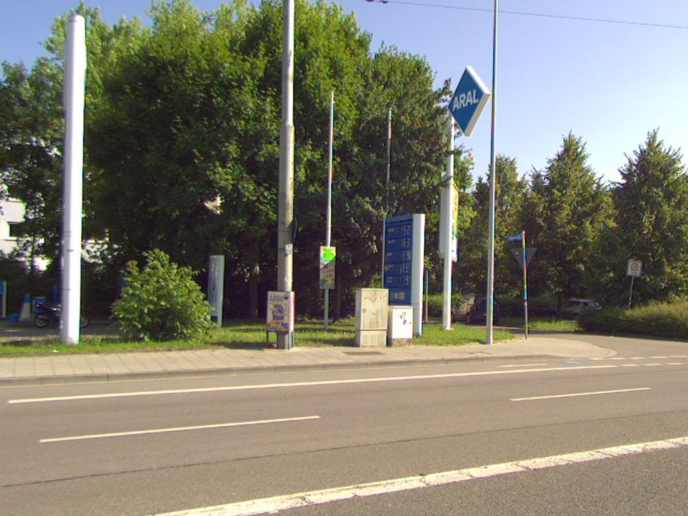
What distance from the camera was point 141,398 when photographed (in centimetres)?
924

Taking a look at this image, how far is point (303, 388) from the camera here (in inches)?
396

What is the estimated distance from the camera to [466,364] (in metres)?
13.3

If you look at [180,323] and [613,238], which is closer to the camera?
[180,323]

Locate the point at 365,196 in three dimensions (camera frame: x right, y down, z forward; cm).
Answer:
(72, -190, 2115)

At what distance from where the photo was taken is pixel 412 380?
436 inches

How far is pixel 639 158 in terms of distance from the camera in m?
29.7

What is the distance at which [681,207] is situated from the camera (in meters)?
28.0

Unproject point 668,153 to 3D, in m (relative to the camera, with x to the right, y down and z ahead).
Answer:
(14.83, -4.59, 29.07)

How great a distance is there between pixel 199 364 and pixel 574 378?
678 cm

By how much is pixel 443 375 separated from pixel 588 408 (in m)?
3.83

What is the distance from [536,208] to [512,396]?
29254 millimetres

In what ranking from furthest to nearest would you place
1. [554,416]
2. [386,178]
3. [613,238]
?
[613,238], [386,178], [554,416]

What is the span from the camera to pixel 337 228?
24.5 meters

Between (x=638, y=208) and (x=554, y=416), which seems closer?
(x=554, y=416)

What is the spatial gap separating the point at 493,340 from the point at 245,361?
7.92 m

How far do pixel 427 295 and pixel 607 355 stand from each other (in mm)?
35395

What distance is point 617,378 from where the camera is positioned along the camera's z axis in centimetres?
1117

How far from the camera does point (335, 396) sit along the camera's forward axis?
9.13 metres

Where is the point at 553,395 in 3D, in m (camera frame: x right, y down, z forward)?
(3.03, 1.91, 9.18)

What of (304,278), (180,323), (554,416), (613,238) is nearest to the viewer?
(554,416)

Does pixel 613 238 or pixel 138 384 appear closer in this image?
pixel 138 384

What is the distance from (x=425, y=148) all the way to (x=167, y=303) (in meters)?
10.3
